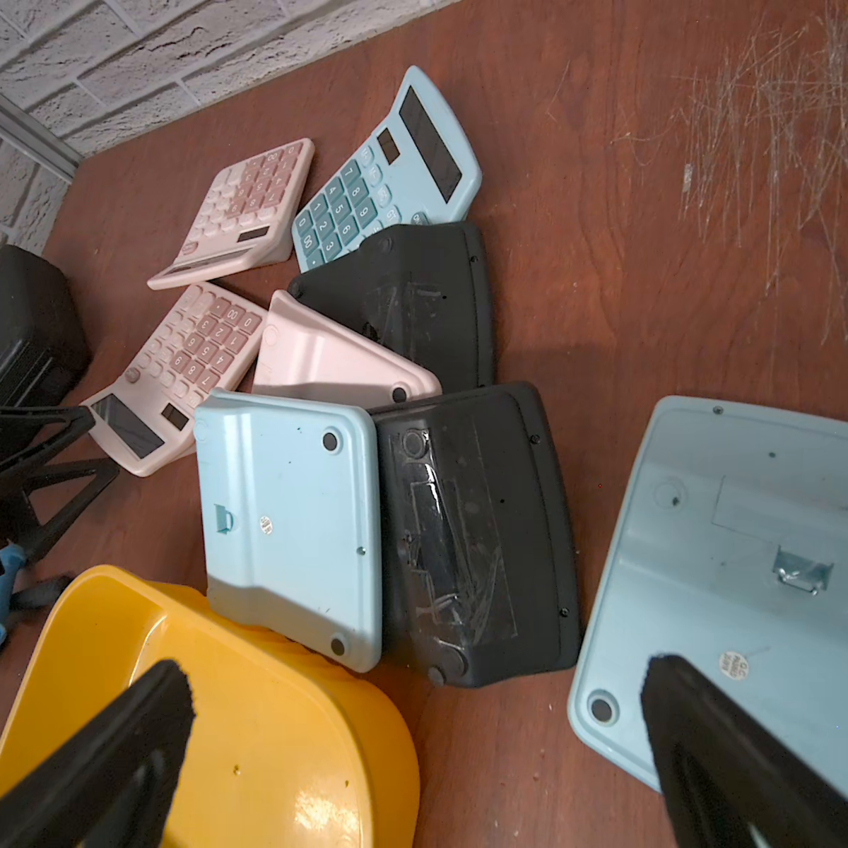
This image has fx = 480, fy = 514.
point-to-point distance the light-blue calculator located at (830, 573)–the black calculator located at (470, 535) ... 4.9 inches
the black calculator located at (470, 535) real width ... 3.3 inches
